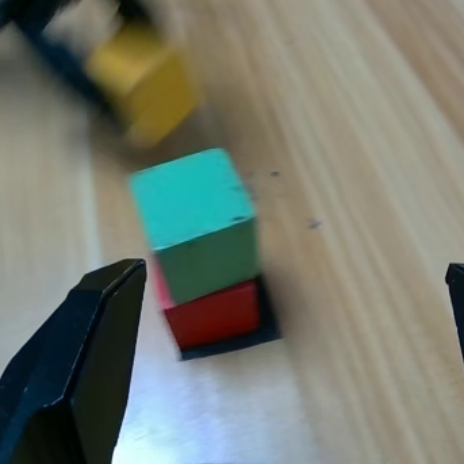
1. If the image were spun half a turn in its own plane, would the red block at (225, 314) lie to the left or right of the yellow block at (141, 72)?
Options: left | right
left
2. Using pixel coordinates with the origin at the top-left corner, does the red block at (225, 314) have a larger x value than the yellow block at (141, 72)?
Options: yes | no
yes
